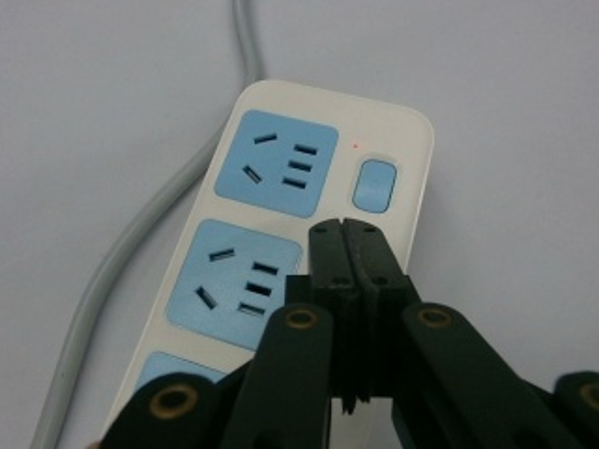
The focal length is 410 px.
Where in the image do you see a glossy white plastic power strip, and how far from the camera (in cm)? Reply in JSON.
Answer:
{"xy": [324, 201], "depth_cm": 12.9}

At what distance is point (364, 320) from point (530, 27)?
0.580 feet

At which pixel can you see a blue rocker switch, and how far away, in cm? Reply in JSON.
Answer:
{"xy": [373, 186], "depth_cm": 13.0}

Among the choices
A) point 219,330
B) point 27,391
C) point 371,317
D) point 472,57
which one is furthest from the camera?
point 472,57

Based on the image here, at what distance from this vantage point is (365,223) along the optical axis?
112 mm

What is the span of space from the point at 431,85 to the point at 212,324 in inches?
5.29

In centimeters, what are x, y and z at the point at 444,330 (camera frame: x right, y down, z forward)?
(2.4, 1.8, 6.7)

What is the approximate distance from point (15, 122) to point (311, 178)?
0.482 ft

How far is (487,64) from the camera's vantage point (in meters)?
0.176

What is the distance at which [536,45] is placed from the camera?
0.178m

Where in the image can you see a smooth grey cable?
(113, 272)

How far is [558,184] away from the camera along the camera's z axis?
156mm

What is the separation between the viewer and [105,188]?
0.171 metres

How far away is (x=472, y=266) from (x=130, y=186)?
140mm

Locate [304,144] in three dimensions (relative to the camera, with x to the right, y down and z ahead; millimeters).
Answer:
(2, -27, 136)

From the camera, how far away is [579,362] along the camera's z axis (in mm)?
135

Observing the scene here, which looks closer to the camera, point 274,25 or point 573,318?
point 573,318

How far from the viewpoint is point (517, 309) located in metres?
0.142

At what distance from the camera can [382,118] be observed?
0.138 m

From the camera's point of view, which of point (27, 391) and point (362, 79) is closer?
point (27, 391)
